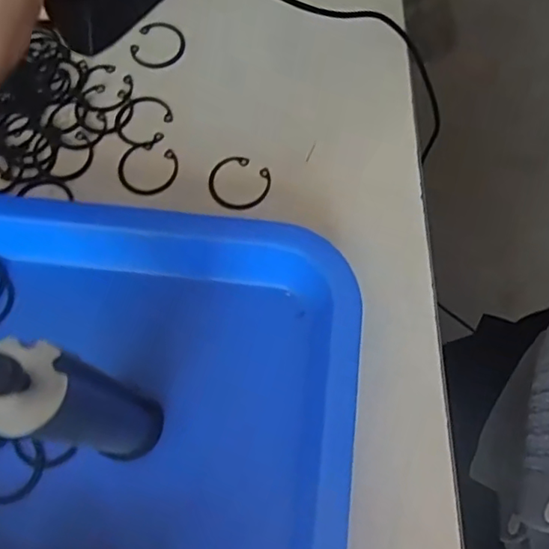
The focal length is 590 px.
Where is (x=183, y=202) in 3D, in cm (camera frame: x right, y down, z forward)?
(-5.3, -4.2, 34.4)

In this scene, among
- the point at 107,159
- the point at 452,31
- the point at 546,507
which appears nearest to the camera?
the point at 546,507

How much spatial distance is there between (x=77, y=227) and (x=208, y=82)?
13.4cm

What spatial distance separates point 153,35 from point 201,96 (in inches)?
2.34

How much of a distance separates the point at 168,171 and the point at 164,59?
85 millimetres

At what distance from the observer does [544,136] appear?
1372 millimetres

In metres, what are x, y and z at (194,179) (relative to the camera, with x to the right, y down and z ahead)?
(-0.048, -0.057, 0.350)

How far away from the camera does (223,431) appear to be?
0.310m

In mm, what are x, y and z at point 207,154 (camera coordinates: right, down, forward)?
(-41, -73, 357)

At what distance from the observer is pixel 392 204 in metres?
0.338

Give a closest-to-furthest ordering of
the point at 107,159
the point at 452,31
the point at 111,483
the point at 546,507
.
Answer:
the point at 546,507 < the point at 111,483 < the point at 107,159 < the point at 452,31

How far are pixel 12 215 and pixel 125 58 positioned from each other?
5.47 inches

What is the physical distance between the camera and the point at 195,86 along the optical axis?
0.372m

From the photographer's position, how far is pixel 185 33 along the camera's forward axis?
0.390m

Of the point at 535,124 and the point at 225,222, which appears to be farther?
the point at 535,124

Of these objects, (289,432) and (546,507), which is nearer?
(546,507)

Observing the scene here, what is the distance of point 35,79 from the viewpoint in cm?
37.2

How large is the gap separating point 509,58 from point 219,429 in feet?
4.117

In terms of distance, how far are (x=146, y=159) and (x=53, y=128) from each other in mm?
61

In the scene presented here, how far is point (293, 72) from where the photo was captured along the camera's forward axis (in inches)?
14.51

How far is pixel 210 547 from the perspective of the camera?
0.282m

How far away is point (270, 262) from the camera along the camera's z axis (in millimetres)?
307

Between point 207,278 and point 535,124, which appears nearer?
point 207,278
